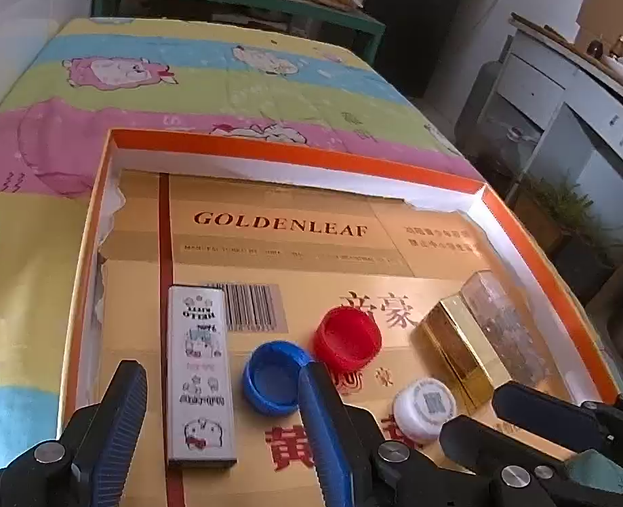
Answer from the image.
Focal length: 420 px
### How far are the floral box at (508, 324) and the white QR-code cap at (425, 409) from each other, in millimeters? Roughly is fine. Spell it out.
eighty-eight millimetres

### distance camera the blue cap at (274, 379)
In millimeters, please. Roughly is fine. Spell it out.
one hundred sixty-seven millimetres

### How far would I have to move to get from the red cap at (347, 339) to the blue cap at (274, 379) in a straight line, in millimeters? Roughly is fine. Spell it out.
forty-four millimetres

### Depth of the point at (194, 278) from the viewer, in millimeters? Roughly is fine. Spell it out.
one hundred ninety-one millimetres

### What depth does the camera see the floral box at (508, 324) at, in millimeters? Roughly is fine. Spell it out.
two hundred twenty-five millimetres

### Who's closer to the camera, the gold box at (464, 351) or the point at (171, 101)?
the gold box at (464, 351)

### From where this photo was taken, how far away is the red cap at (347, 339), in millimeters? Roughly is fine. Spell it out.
one hundred ninety-six millimetres

